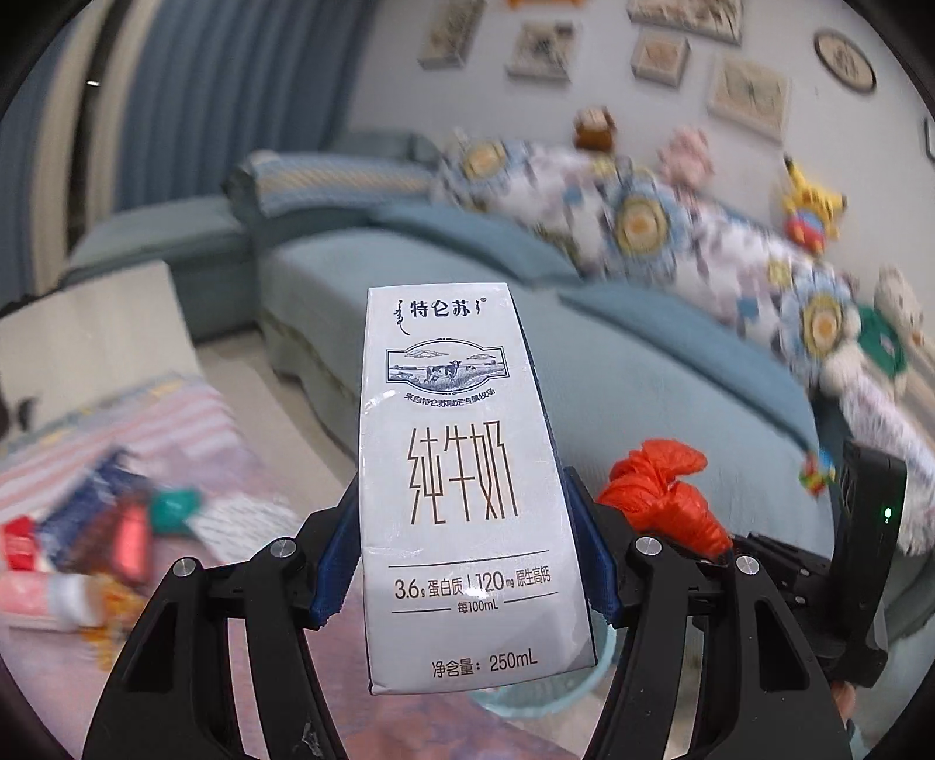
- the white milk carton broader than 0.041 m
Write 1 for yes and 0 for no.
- 1
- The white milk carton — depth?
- 0.083 m
